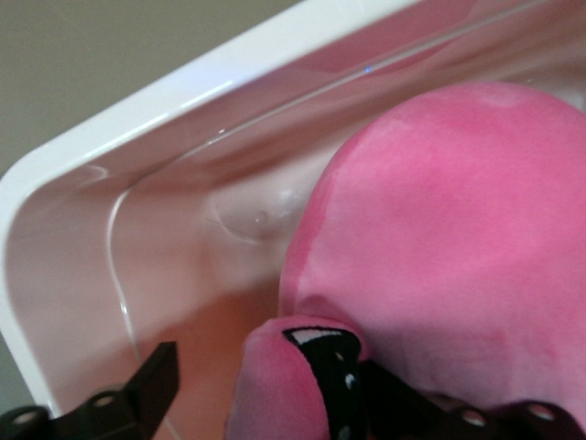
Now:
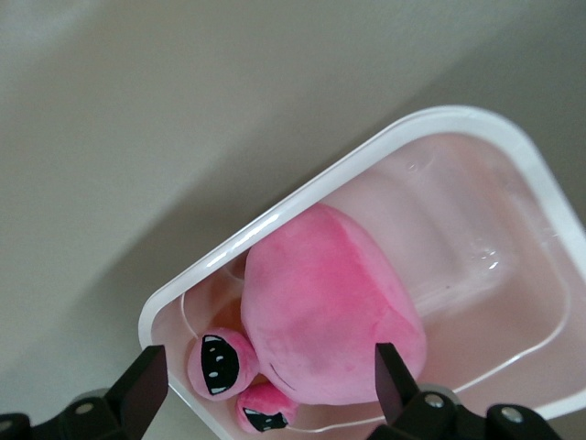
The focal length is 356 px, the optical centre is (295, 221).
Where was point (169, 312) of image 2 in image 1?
[75, 217]
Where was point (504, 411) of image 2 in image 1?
on the gripper
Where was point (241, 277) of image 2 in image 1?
[236, 229]
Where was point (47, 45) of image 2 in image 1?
out of view
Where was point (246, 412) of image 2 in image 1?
out of view
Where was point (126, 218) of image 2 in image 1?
[92, 86]
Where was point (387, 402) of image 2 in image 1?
on the gripper
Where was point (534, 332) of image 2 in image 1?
out of view
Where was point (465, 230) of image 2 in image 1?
out of view
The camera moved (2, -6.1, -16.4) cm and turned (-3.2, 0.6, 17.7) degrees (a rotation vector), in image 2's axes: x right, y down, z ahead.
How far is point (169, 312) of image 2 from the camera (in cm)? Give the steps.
Same point in image 1: (75, 217)
Lens distortion: small
With the camera's turn undone = (75, 217) rotated by (3.2, -0.6, -17.7) degrees = (77, 265)
Parallax in x = 77 - 169 = -92 px
Pixels from centre = 77 - 295 = -218 px
Depth = (focal length * move right - pixels from centre * move ahead) / parallax = (356 * 2 - (-218) * (-16.4)) / (-92) = (712 - 3575.2) / (-92) = -2863.2 / (-92) = 31.1 cm
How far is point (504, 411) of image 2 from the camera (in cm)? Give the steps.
Same point in image 1: it moves with the camera, so can't triangulate
Estimated depth: about 9.7 cm
